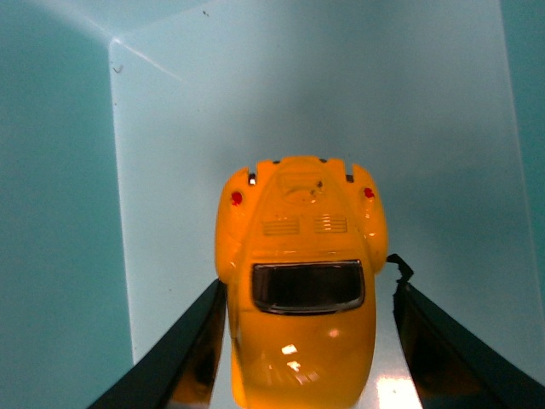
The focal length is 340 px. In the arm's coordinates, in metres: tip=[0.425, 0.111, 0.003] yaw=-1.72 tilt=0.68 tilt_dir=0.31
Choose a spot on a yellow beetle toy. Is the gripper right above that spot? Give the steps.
Yellow beetle toy: at (300, 281)
Where the gripper would land: (301, 280)
Gap right in the picture ≈ 0.005 m
Gap up in the picture ≈ 0.003 m
Picture right, in the arm's axes = (cos(yaw), sin(yaw)) = (cos(-1.72), sin(-1.72)) = (-0.149, -0.989)
Picture up, in the arm's axes = (-sin(yaw), cos(yaw)) = (0.989, -0.149)
Move = gap right × picture right + gap up × picture up = 0.005 × (-0.149, -0.989) + 0.003 × (0.989, -0.149) = (0.002, -0.005) m
New position = tip + move = (0.425, 0.111) + (0.002, -0.005) = (0.427, 0.106) m
Distance to move = √(0.002² + (-0.005)²) = 0.005 m
Lined up (within 0.02 m)? 0.005 < 0.02, so yes
